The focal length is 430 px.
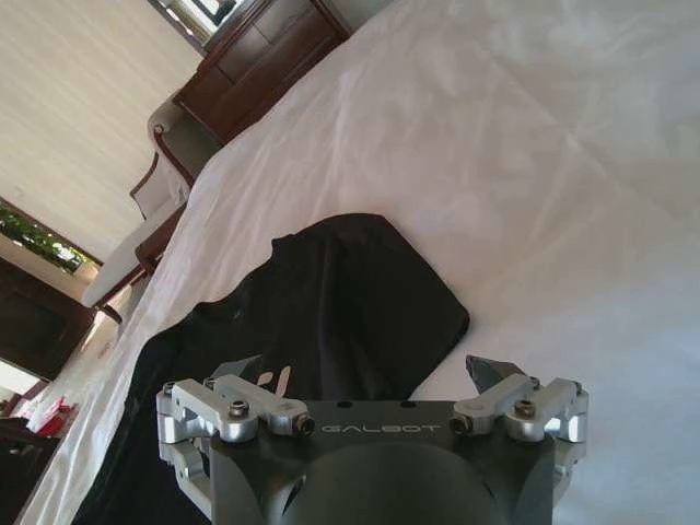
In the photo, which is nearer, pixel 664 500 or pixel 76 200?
pixel 664 500

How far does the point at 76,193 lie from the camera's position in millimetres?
3834

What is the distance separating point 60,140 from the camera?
3.532 metres

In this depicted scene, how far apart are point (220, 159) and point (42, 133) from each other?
10.027 feet

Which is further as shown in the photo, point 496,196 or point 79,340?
point 79,340

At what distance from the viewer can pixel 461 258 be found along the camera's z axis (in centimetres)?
35.8

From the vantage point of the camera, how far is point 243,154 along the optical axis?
1.175 meters

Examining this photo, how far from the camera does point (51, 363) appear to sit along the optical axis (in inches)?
171.15

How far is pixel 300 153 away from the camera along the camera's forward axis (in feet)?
2.691

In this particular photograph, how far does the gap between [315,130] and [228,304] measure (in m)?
0.422

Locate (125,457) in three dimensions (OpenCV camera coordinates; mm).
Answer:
(-243, 212, 470)

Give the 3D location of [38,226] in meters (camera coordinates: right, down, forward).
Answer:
(-2.940, -0.383, 4.072)

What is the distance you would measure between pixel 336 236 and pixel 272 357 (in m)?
0.155

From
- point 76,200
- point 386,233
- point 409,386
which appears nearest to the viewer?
point 409,386

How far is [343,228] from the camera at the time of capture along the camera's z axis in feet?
1.639

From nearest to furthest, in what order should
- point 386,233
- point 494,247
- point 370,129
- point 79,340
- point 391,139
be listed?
1. point 494,247
2. point 386,233
3. point 391,139
4. point 370,129
5. point 79,340

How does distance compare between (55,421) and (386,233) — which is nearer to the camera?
(386,233)

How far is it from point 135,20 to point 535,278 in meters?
3.588

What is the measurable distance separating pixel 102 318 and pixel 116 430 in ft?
14.934

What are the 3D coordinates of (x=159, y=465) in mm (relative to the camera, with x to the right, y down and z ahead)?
(-198, 212, 452)

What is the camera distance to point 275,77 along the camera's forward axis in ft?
9.115

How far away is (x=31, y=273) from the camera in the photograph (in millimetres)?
4614

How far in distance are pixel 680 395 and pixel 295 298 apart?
0.358 meters
